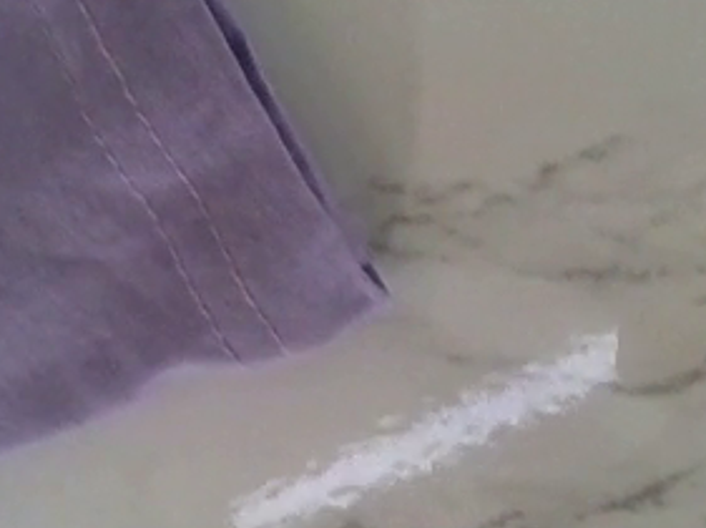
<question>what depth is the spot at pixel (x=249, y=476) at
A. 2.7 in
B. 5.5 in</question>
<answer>B. 5.5 in</answer>
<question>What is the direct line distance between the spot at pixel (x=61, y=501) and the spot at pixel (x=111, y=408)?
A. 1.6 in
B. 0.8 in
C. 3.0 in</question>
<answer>B. 0.8 in</answer>
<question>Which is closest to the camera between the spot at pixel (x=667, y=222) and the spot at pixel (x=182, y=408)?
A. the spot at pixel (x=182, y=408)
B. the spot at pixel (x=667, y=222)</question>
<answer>B. the spot at pixel (x=667, y=222)</answer>
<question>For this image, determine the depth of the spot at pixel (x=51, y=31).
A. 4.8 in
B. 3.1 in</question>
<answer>A. 4.8 in</answer>
